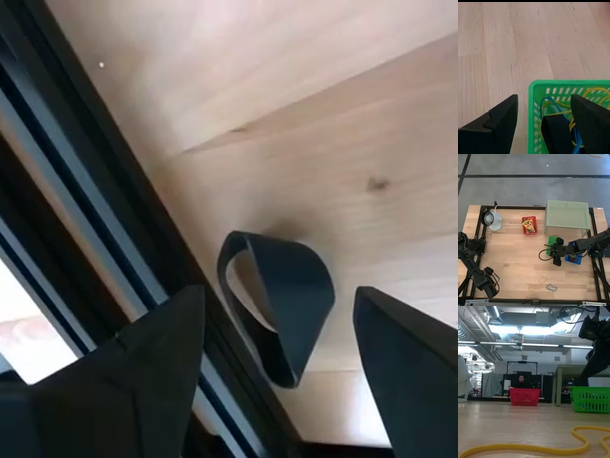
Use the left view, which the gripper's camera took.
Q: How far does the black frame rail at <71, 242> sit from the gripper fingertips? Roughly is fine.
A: approx. 9 cm
